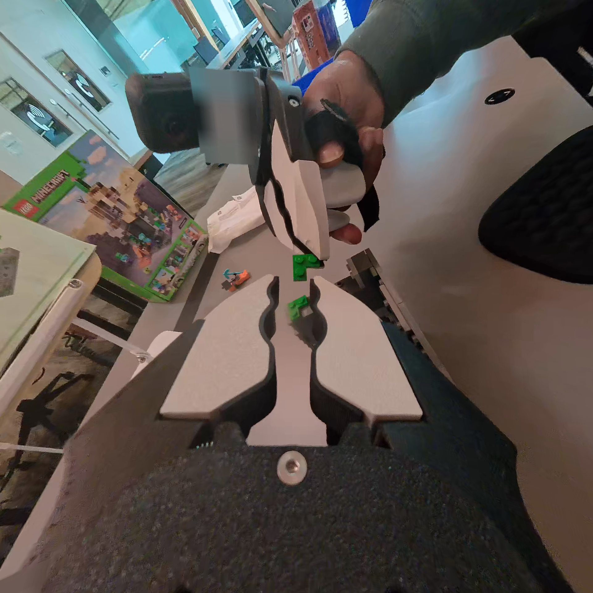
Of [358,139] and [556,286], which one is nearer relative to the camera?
[358,139]

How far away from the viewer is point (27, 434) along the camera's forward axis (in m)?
1.693

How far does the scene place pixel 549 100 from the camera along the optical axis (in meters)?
0.320

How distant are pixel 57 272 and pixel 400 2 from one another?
1.416 ft

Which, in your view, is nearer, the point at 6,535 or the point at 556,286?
the point at 556,286

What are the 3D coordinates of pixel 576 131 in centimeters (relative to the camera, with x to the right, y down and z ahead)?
(31.4, -18.5, 27.9)

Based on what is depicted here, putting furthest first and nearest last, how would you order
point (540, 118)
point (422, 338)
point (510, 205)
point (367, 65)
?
point (540, 118)
point (510, 205)
point (367, 65)
point (422, 338)

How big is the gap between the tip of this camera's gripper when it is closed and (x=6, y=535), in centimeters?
255.7

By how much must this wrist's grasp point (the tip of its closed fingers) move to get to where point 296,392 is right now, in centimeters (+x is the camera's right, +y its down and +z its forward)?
(0.1, 11.6, 13.2)

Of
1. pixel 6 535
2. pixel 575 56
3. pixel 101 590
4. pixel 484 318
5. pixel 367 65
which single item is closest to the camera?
pixel 101 590

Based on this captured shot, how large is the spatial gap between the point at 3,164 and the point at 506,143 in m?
5.297

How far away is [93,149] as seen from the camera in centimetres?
42.9

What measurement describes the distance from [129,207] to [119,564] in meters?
0.559

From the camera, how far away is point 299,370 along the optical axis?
0.948 ft

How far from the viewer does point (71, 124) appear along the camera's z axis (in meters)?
3.971

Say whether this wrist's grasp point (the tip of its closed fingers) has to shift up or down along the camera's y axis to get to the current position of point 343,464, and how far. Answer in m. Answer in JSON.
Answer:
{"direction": "down", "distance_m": 0.043}

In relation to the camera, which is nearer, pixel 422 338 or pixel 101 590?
pixel 101 590

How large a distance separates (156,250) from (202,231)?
0.381ft

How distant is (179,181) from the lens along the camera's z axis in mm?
3905

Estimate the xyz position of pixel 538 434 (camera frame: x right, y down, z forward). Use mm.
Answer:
(166, 95, 171)

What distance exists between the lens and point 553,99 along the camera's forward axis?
317 millimetres

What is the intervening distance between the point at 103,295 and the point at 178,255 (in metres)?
1.615

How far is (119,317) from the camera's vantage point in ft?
7.460

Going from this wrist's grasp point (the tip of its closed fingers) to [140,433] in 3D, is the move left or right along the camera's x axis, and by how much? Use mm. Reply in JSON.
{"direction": "left", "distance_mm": 35}

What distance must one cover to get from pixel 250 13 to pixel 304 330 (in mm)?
7163

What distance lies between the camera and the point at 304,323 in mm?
186

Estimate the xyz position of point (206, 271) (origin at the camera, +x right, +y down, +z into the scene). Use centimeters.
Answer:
(-19.0, -5.4, 52.3)
